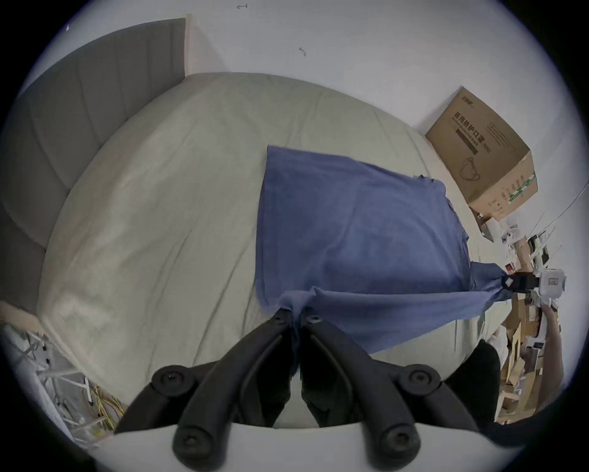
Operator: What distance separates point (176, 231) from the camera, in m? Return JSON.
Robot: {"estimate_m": 0.216}
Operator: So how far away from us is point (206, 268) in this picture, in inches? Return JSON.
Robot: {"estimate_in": 8.1}
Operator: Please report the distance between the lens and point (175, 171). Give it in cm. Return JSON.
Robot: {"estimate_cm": 25.9}
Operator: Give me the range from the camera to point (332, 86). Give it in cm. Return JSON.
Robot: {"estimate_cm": 68.3}
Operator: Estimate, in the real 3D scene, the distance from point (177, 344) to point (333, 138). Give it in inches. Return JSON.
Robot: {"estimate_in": 21.0}
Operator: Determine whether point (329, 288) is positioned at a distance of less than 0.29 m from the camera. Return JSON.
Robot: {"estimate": true}
